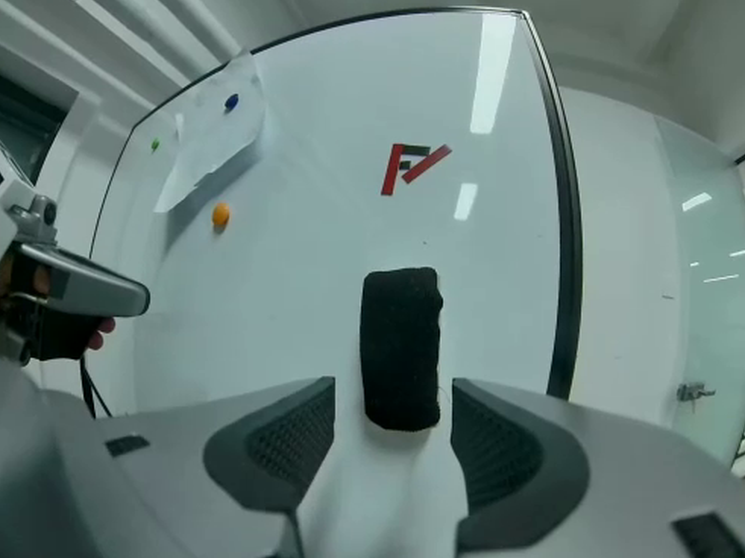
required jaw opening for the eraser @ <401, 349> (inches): 2
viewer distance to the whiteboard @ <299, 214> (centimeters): 22
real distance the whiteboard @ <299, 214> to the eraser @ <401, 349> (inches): 6
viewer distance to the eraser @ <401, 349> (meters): 0.15
